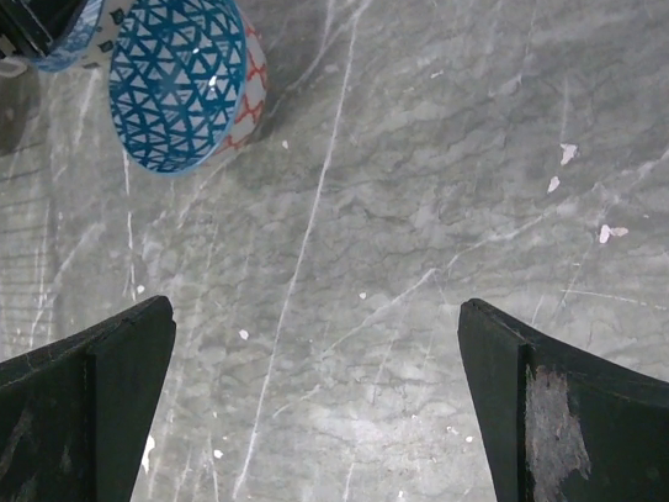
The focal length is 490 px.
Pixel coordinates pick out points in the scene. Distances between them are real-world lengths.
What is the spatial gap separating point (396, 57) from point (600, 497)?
0.793 feet

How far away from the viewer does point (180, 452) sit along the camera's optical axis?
37.2cm

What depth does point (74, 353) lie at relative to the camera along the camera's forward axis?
94mm

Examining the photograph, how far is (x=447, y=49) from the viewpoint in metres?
0.25

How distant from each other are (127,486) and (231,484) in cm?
25.7

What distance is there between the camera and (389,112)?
271 mm

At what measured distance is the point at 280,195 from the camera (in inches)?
12.32

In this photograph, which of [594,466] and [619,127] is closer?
[594,466]

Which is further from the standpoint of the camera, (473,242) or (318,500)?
(318,500)

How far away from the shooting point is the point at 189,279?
1.180 ft

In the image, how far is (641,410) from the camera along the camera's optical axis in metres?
0.07

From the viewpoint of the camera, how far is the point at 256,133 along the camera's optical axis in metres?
0.32

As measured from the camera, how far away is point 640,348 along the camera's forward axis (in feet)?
0.70

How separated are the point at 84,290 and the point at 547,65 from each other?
0.40 meters

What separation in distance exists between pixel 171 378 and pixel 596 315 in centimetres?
29.8

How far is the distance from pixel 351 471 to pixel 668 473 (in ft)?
0.84

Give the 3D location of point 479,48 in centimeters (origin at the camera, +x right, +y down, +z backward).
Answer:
(7.4, -10.3, -24.4)

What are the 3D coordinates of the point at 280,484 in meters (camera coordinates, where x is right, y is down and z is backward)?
(-0.036, 0.155, -0.322)

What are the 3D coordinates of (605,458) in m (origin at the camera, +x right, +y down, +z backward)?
(0.042, 0.032, -0.074)

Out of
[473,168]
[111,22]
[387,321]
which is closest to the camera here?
[473,168]

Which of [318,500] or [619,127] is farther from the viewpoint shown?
[318,500]

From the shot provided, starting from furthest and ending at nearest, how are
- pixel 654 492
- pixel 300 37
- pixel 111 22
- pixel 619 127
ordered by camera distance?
pixel 111 22, pixel 300 37, pixel 619 127, pixel 654 492
